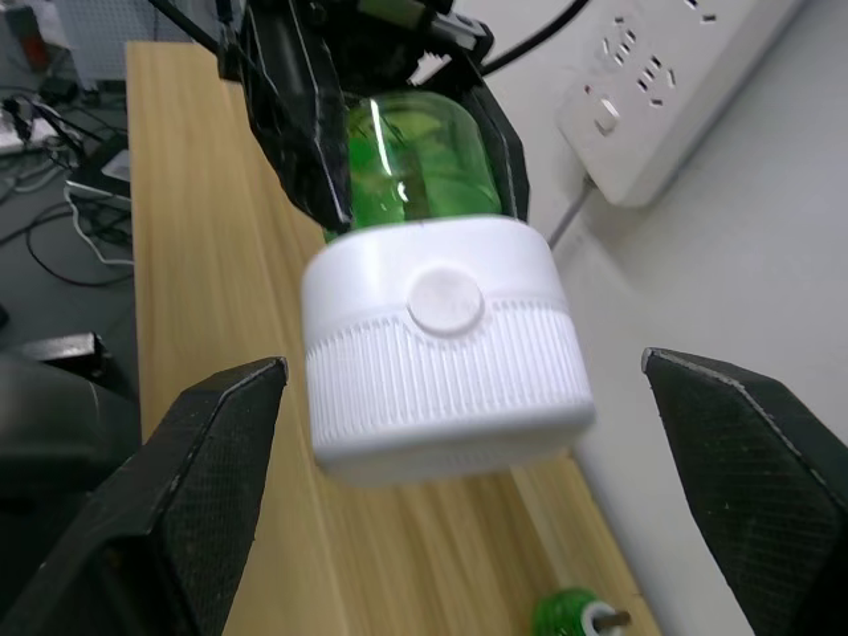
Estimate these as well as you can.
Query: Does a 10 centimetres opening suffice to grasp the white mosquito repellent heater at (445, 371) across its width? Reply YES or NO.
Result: YES
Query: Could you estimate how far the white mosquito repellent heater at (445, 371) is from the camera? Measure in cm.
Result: 8.7 centimetres
